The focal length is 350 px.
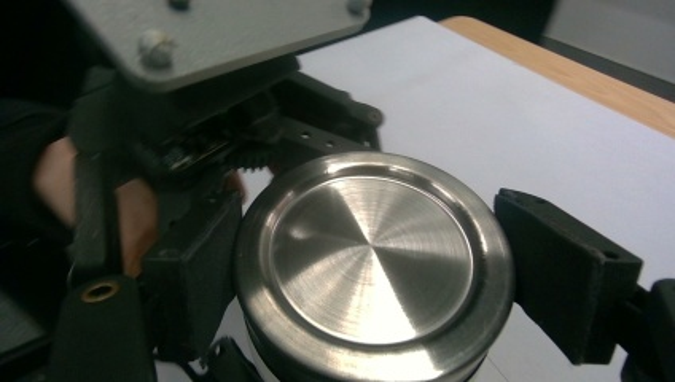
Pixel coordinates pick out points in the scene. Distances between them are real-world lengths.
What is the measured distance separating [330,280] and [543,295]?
0.161ft

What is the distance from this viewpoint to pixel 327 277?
0.261 ft

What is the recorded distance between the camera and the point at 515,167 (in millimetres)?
329

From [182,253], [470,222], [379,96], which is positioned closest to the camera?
[182,253]

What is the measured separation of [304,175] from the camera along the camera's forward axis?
0.09m

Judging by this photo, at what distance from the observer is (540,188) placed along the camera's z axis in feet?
1.02

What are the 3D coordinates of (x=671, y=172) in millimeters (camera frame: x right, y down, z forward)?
(301, -16, 310)

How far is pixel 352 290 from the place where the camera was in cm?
7.8

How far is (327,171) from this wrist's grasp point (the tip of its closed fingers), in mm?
24

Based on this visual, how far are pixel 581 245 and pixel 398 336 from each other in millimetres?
41

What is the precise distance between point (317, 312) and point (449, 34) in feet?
1.79

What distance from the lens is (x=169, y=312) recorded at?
0.215ft

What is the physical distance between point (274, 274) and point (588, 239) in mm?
67

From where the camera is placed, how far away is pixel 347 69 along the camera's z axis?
46.5cm

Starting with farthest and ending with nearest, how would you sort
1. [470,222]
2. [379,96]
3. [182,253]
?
[379,96] → [470,222] → [182,253]

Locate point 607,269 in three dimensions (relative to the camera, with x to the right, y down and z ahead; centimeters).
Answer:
(5.1, 1.5, 6.4)

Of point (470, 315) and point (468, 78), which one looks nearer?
point (470, 315)

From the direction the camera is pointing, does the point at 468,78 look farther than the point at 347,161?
Yes

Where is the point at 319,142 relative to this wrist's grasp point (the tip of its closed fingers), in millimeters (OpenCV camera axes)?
(-17, -27, 38)

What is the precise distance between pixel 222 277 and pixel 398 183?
0.05m

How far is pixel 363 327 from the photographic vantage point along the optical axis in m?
0.07

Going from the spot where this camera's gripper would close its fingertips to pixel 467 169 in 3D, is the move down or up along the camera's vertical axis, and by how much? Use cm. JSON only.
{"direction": "up", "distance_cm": 2.7}

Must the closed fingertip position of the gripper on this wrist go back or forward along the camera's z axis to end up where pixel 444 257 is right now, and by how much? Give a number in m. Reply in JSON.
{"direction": "back", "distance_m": 0.030}

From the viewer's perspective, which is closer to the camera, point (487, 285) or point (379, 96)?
point (487, 285)

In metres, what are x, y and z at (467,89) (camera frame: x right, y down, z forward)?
(0.159, -0.123, 0.421)

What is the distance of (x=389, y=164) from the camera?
0.10 metres

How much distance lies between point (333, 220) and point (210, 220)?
29 millimetres
